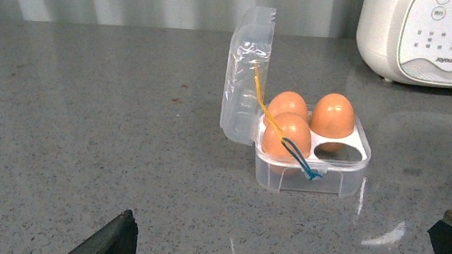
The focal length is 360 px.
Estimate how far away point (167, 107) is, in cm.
43.9
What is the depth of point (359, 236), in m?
0.274
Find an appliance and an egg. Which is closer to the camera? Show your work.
Appliance: pixel (447, 10), depth ≈ 44.3 cm
Egg: pixel (289, 101), depth ≈ 33.6 cm
Compare the depths: 33.6 < 44.3
Closer to the camera: egg
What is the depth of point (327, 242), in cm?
26.7
